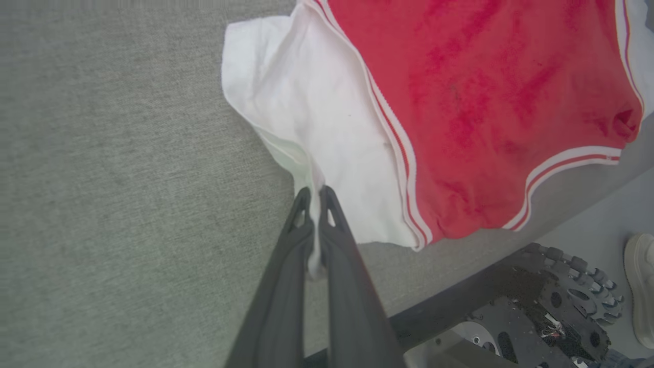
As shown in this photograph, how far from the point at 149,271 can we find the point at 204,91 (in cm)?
9.7

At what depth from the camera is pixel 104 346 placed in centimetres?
11.2

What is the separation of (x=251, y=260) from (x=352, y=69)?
0.416 feet

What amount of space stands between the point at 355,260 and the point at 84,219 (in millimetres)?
134

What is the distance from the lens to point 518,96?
0.180 metres

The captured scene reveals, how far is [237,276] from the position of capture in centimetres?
13.0

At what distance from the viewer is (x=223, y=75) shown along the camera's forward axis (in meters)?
0.135

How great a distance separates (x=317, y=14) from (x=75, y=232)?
0.177 m

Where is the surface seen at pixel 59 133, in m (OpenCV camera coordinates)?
(-0.135, -0.021, 0.118)

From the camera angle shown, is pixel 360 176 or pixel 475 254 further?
pixel 475 254

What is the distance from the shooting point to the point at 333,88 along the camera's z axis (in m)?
0.152

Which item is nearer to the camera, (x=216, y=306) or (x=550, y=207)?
(x=216, y=306)

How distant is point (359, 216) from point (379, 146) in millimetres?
44

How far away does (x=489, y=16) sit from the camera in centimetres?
18.4

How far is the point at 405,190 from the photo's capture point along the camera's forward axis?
152 millimetres

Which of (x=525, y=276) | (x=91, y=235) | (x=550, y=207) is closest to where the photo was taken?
(x=91, y=235)

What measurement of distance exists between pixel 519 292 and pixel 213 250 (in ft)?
1.658

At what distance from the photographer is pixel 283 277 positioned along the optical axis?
64mm

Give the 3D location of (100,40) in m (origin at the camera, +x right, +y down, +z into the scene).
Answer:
(-0.124, -0.074, 0.129)

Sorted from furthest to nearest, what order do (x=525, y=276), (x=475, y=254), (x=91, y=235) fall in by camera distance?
(x=525, y=276), (x=475, y=254), (x=91, y=235)

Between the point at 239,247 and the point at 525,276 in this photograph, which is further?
the point at 525,276

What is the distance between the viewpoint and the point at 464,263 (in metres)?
0.175

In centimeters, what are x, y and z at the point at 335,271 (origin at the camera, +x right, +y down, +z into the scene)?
(0.2, 2.6, 6.8)
